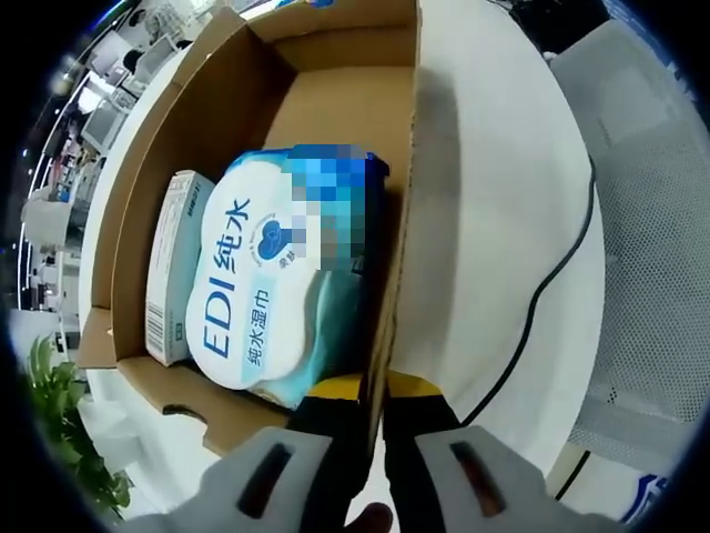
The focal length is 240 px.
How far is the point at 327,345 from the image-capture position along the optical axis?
95 mm

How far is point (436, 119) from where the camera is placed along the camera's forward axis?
14.8cm

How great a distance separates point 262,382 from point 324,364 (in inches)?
1.19

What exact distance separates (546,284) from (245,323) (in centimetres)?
17.5

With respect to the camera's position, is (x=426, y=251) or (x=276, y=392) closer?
(x=276, y=392)

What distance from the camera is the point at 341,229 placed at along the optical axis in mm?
94

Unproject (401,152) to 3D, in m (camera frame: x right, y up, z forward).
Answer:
(0.022, 0.080, 0.146)

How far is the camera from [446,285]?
136mm

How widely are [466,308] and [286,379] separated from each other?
0.351 ft

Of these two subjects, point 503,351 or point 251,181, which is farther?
point 503,351

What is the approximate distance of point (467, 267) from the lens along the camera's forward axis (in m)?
0.135

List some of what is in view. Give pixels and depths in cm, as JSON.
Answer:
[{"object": "small carton", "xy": [174, 261], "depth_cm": 9.6}, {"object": "wet wipes pack", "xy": [277, 289], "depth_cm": 8.6}]

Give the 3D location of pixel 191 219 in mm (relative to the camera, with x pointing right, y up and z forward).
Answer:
(-101, 29, 103)

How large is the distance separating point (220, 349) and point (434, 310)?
119mm

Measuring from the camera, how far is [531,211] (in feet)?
0.430

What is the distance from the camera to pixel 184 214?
0.098 m

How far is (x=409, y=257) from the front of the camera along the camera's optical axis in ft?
0.463

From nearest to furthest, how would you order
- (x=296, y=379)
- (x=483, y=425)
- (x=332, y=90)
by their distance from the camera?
(x=296, y=379), (x=483, y=425), (x=332, y=90)
